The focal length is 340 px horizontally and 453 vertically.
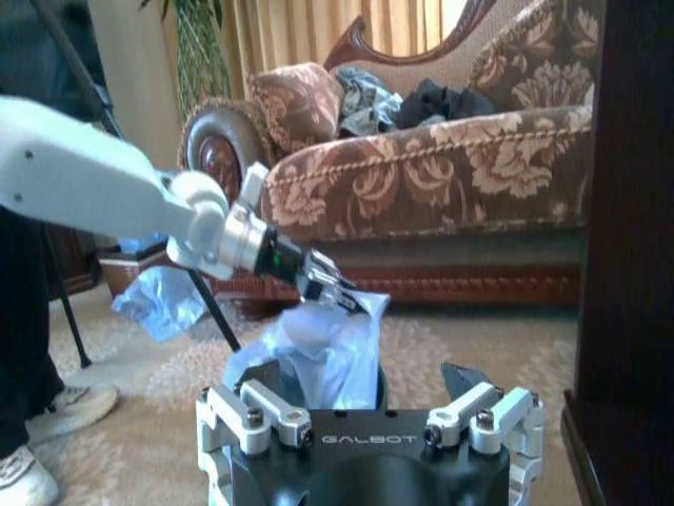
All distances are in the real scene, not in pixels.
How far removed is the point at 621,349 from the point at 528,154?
1.303 ft

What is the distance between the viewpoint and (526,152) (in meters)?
0.851

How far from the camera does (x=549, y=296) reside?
0.962m

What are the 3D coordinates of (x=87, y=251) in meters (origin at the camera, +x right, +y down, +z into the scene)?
(-1.663, -0.033, 2.238)

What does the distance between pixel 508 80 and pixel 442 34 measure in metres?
0.992

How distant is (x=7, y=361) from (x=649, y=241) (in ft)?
4.330

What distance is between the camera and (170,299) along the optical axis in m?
1.472

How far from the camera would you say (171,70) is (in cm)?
293.5

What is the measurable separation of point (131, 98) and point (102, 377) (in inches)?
81.91

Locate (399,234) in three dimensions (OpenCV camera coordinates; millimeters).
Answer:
(170, -51, 986)

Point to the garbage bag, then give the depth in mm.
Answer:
(315,353), 532 mm

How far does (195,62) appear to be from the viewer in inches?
86.44

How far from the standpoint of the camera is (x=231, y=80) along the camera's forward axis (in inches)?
110.65

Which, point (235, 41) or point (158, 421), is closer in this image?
point (158, 421)

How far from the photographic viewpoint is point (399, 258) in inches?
42.55

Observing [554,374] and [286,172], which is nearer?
[554,374]

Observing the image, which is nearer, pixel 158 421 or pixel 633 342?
pixel 633 342

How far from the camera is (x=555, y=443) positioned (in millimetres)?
691
